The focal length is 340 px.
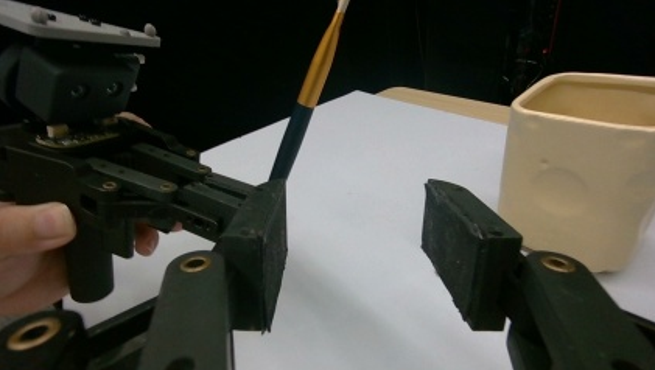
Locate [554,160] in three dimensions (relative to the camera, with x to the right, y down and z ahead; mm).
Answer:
(135, -14, 200)

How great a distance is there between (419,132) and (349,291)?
0.269 metres

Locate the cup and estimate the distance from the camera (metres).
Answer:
[590, 170], 0.188 metres

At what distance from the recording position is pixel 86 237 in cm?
18.6

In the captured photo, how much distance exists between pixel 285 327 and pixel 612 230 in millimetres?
210

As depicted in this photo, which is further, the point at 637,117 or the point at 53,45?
the point at 637,117

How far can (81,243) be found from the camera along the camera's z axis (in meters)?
0.187

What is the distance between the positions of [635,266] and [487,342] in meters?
0.121

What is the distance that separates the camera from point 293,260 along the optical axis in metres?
0.286

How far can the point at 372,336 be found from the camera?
21.5cm

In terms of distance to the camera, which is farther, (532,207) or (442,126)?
(442,126)

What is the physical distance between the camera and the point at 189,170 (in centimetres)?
17.2

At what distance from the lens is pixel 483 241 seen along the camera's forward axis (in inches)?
2.86

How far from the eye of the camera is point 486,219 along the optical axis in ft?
0.260

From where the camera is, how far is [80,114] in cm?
16.2

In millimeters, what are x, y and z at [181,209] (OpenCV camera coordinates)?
(-64, 11, 148)

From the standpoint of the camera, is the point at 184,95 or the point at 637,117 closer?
the point at 637,117

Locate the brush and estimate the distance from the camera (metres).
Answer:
(307, 115), 0.130 metres

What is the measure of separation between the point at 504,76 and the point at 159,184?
66.92 inches
